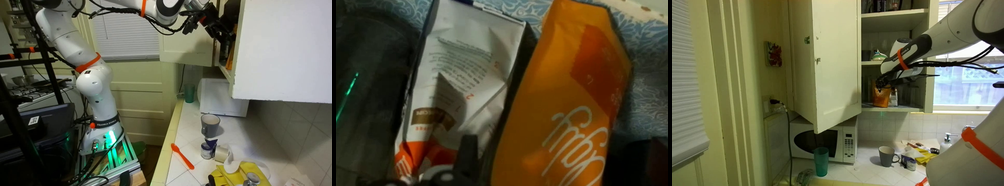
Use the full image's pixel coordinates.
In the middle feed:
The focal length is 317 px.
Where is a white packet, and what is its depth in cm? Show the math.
Position in the image: (465, 65)
Opposite edges: (409, 80), (501, 111)
Span in pixels = √((501 − 409)² + (111 − 80)²) = 97 px
Real span ≈ 6.6 cm
Distance = focal length × real span / span in pixels = 317 × 6.6 / 97 = 21.6 cm
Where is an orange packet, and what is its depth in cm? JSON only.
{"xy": [569, 99], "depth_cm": 21.8}
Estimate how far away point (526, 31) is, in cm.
25.5
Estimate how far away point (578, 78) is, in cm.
22.0
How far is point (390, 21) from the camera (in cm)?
26.2
